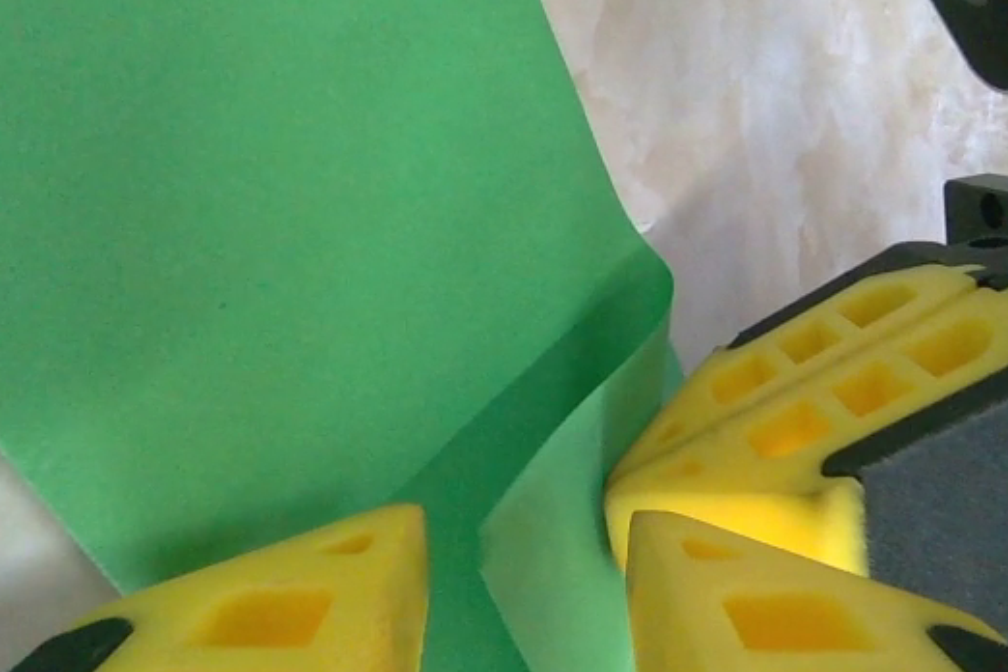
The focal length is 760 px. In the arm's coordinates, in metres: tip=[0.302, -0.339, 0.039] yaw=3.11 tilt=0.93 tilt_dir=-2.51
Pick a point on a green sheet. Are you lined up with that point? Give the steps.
Green sheet: at (284, 257)
Spot straight below the gripper: (482, 532)
Offset right in the picture ≈ -0.022 m
Offset up in the picture ≈ 0.035 m
Picture right, in the arm's axes = (cos(yaw), sin(yaw)) = (cos(3.11), sin(3.11)) = (-1.000, 0.032)
Picture up, in the arm's axes = (-sin(yaw), cos(yaw)) = (-0.032, -1.000)
Move = offset right × picture right + offset up × picture up = -0.022 × (-1.000, 0.032) + 0.035 × (-0.032, -1.000) = (0.021, -0.036) m
New position = tip + move = (0.302, -0.339) + (0.021, -0.036) = (0.323, -0.375) m
Distance to move = √(0.021² + (-0.036)²) = 0.042 m
Lined up (within 0.02 m)? 0.042 ≥ 0.02, so no
